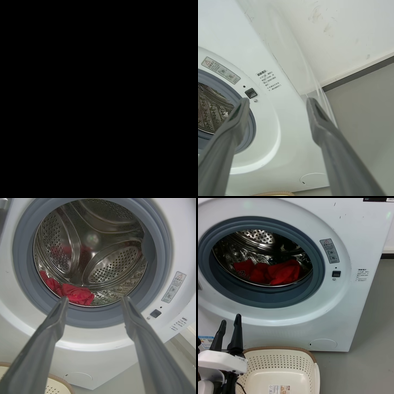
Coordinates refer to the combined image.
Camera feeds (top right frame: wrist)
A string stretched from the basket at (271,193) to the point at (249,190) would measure 15.8 cm.
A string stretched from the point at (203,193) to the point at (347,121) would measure 76.5 cm.
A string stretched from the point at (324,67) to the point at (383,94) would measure 34.2 cm.
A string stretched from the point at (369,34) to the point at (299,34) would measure 35.9 cm.
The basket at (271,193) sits 49.1 cm from the camera.
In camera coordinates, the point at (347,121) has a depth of 75.7 cm.
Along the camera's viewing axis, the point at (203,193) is 5.0 cm out.
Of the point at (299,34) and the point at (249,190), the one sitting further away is the point at (299,34).
